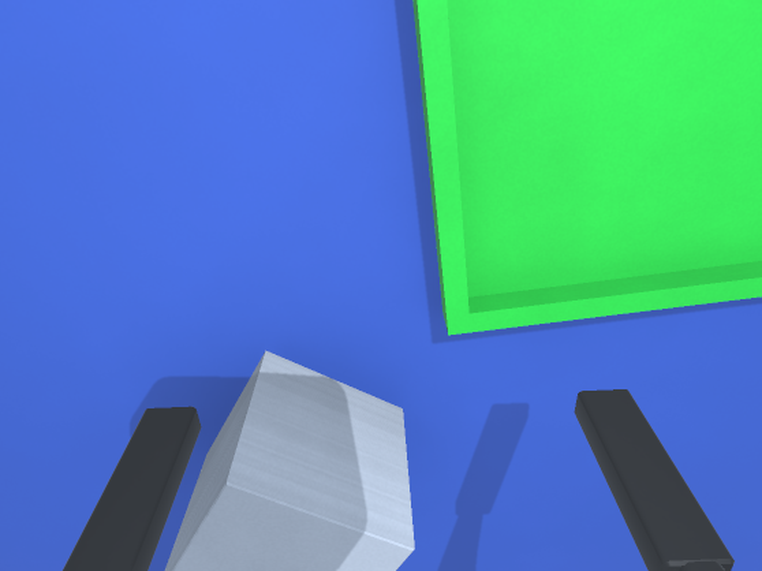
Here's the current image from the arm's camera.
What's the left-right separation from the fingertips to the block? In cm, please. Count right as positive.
-1.9
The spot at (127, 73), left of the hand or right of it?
left
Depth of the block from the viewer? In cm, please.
11.5
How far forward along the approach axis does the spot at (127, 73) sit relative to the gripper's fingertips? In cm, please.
3.8
